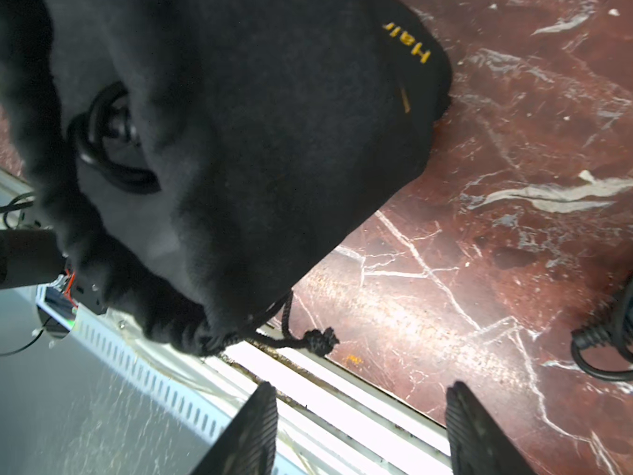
hand-frame displacement to the black drawstring bag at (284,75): left by 0.024 metres, then up by 0.081 metres, then forward by 0.043 metres
